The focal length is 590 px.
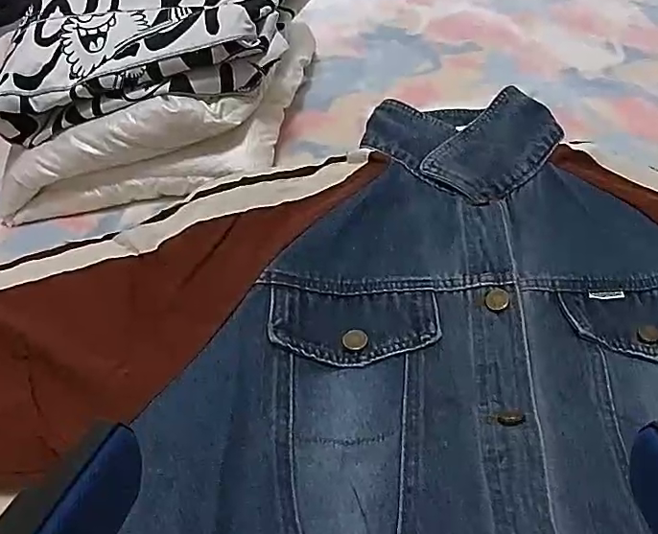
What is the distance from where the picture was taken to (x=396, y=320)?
40.1cm

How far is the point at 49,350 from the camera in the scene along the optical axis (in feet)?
1.288

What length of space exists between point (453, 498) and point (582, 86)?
515mm

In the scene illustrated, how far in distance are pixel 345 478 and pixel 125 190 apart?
0.352 metres

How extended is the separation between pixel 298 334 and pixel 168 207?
21.6 centimetres

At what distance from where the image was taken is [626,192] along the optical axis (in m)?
0.467

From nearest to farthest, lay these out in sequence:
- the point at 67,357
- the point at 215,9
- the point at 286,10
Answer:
the point at 67,357 → the point at 215,9 → the point at 286,10

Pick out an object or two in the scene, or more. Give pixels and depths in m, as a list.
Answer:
- denim jacket (481, 454): 0.318 m
- bed (576, 42): 0.697 m

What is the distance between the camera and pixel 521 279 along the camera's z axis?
16.42 inches

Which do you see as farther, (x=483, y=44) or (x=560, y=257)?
(x=483, y=44)

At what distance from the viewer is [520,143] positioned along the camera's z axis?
0.516m

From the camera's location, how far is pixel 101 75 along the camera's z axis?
1.562 ft

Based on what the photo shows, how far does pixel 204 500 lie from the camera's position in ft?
0.996

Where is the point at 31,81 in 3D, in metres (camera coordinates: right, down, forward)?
(-0.279, -0.169, 0.481)

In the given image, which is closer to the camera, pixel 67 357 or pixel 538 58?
pixel 67 357

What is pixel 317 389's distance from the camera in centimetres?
36.4

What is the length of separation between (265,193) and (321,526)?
29.9 centimetres

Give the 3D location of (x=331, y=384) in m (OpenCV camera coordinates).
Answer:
(0.001, 0.074, 0.366)
